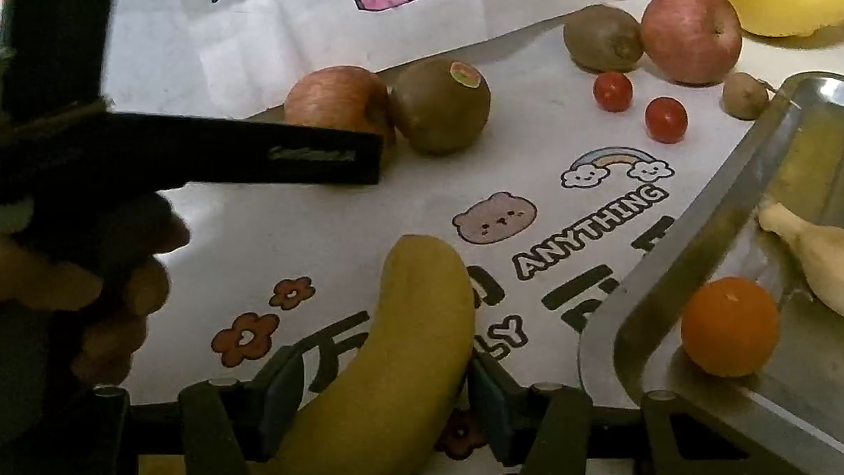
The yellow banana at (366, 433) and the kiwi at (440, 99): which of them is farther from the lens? The kiwi, it's more distant.
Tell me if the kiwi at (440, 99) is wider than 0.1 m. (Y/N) N
